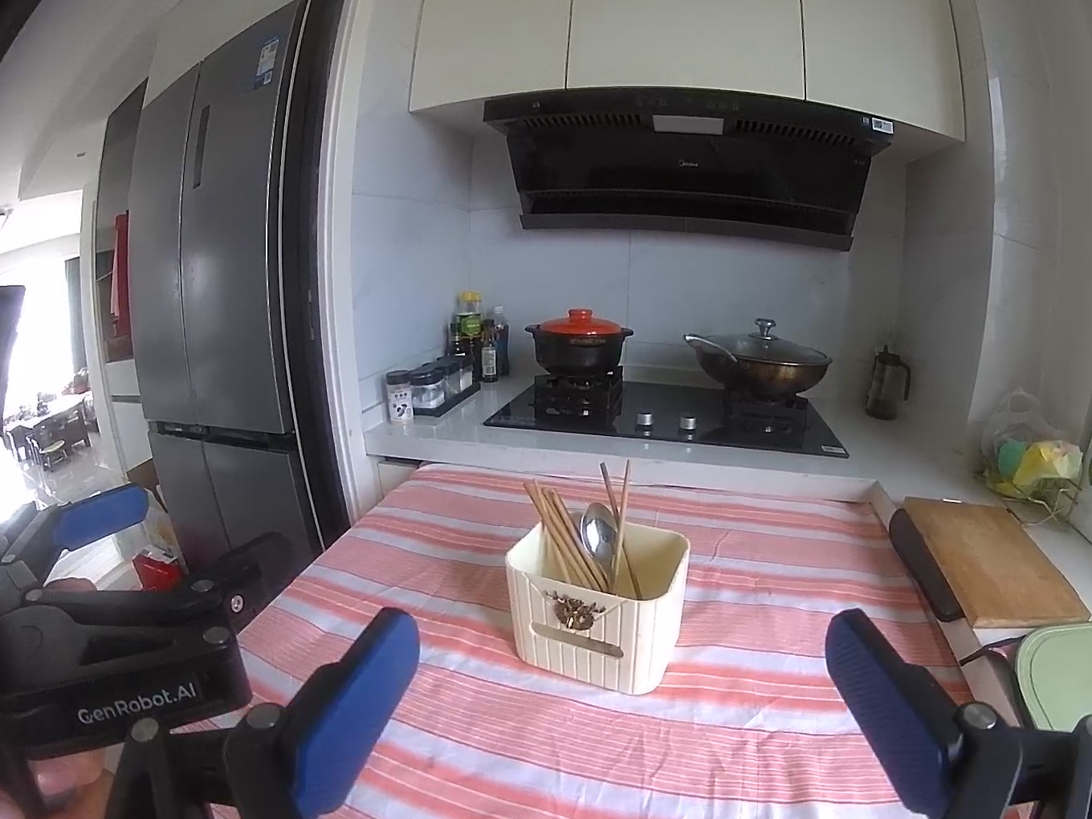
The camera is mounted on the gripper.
(1) Would the wok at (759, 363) be in the half of this photo touching the neighbouring image if the neighbour went on the left?
Solution: no
(2) To tow the wok toward the nearer side edge of the picture, do you pull it right?
Solution: yes
(3) To move the fridge at (216, 352) off the picture by the shortest route, should it be slid left or right?
Solution: left
